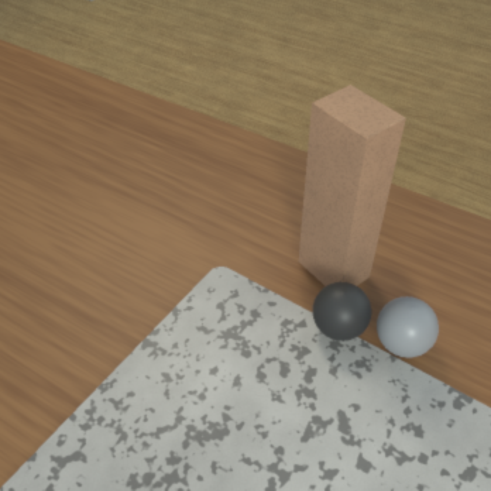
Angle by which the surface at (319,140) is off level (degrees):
90
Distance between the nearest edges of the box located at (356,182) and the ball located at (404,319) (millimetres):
36
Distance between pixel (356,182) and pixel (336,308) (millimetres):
83
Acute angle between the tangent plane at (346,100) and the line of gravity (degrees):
90
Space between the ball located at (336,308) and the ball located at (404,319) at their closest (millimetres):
4
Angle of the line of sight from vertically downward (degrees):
43
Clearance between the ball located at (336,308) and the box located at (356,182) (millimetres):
8
